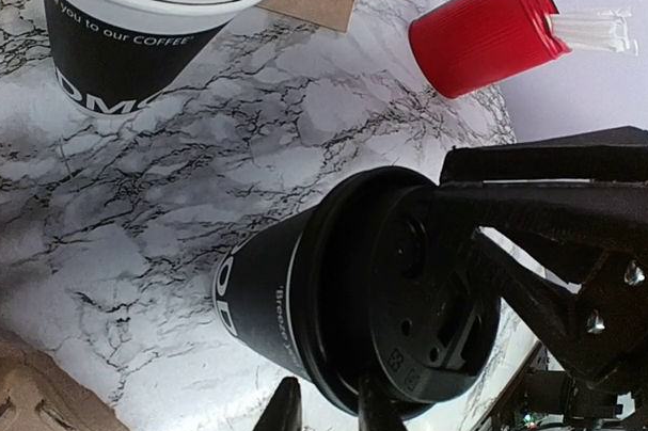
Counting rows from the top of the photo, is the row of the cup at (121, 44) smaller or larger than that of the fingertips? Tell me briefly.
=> The row number is smaller for the cup at (121, 44).
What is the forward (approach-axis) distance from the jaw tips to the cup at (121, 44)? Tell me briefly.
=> The axial distance from the jaws to the cup at (121, 44) is 0.043 m.
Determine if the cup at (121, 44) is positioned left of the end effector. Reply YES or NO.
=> YES
